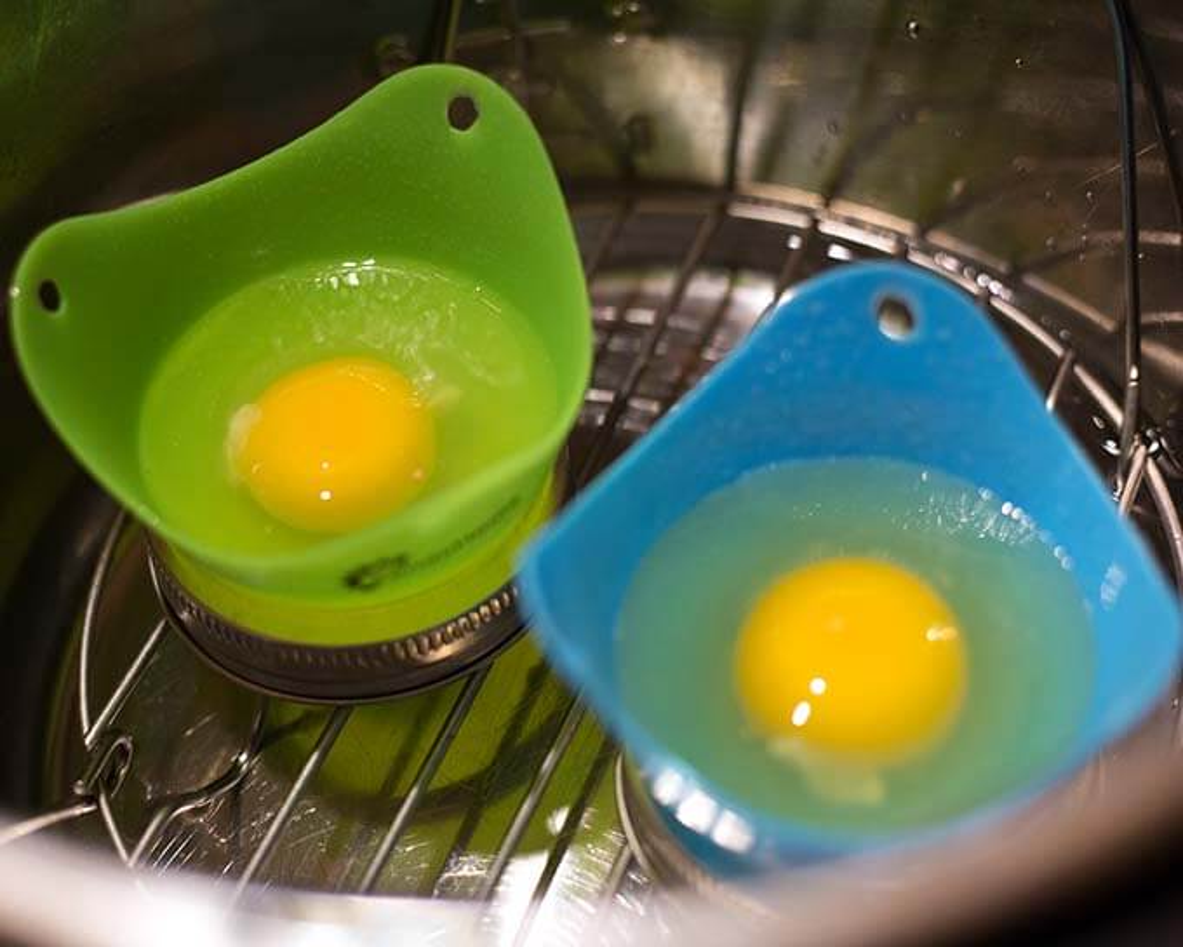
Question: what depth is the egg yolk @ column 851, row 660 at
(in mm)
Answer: 355

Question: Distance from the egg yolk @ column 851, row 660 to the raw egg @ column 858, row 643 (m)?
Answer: 0.004

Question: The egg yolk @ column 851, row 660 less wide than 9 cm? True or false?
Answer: True

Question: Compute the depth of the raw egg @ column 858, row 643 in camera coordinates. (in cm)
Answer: 35.7

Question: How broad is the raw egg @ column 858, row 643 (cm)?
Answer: 7.5

